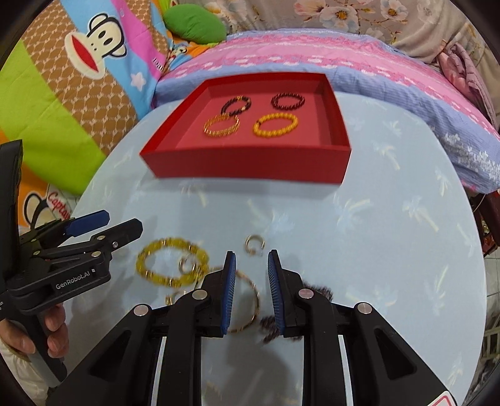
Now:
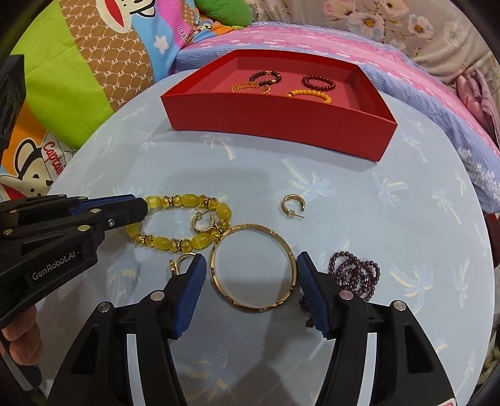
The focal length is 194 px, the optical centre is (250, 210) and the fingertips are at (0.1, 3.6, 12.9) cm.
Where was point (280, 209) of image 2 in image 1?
[244, 249]
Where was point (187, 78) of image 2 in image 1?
[161, 126]
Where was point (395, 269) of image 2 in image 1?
[352, 290]
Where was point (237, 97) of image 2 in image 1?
[204, 151]
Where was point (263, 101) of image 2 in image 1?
[226, 152]
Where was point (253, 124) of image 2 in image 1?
[219, 170]
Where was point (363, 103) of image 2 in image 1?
[330, 119]
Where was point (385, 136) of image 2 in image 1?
[342, 162]
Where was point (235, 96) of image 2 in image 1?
[202, 150]
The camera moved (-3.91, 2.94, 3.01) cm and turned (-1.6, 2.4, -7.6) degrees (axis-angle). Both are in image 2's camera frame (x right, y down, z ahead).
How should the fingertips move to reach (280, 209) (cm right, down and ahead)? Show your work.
Same point in image 1: (244, 249)
Lens distortion: small
With the camera's turn undone = (244, 249) rotated by (1.6, -2.4, 7.6) degrees = (231, 242)
Shift in x = 231 - 280 = -49 px
Pixels from centre = 231 - 250 = -19 px
Depth = (focal length × move right - pixels from centre × move ahead) / shift = (194 × (-3.91) - (-19) × 3.01) / (-49) = (-758.54 - (-57.19)) / (-49) = -701.35 / (-49) = 14.3 cm
Right of the camera = (x - centre x) × depth / focal length = (280 - 250) × 14.3 / 194 = 2.2 cm
Down from the camera = (y - centre y) × depth / focal length = (209 - 210) × 14.3 / 194 = -0.1 cm
Offset = (right, down, depth) - fingertips = (2.2, -0.1, 14.3) - (0.1, 3.6, 12.9) = (2.1, -3.7, 1.4) cm
Between the fingers? no
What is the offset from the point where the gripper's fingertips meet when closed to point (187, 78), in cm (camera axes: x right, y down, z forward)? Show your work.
Same point in image 1: (161, 126)
Lens distortion: too large to triangulate
Depth ≈ 19.7 cm
Right of the camera ≈ -8.1 cm
Down from the camera ≈ -16.9 cm
Offset = (right, down, depth) - fingertips = (-8.1, -16.9, 19.7) - (0.1, 3.6, 12.9) = (-8.2, -20.5, 6.8) cm
Between the fingers? no
